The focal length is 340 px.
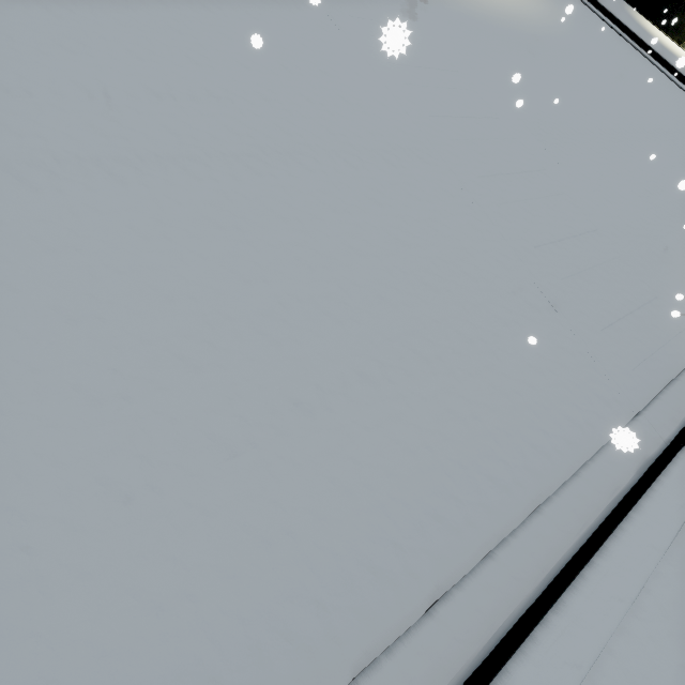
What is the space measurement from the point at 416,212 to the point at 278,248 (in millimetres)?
1969

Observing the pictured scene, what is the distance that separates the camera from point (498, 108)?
668 cm

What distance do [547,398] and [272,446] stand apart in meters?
2.88

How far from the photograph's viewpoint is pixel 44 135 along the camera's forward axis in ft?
9.93

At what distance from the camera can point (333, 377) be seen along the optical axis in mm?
2869

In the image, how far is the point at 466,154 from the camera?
213 inches

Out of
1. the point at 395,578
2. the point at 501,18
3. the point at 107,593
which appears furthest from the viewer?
the point at 501,18

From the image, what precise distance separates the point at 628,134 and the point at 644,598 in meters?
10.7

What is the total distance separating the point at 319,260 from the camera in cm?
341

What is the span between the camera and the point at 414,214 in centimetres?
425

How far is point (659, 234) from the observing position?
645 cm

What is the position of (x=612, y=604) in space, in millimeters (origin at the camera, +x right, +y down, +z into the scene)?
(1933, 1871, 2449)

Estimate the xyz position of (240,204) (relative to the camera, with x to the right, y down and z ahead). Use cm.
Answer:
(-102, -137, 341)

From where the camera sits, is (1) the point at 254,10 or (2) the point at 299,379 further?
(1) the point at 254,10

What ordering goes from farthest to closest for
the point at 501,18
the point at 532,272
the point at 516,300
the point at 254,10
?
1. the point at 501,18
2. the point at 254,10
3. the point at 532,272
4. the point at 516,300

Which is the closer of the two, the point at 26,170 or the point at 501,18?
the point at 26,170

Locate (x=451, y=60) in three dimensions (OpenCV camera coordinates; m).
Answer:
(2.22, -5.77, 7.01)

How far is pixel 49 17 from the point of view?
3.74 meters

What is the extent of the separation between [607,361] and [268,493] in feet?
14.0

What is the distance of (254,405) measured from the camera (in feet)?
8.43

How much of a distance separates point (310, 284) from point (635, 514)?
345 cm

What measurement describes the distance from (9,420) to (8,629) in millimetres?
1075

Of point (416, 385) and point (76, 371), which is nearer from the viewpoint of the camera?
point (76, 371)
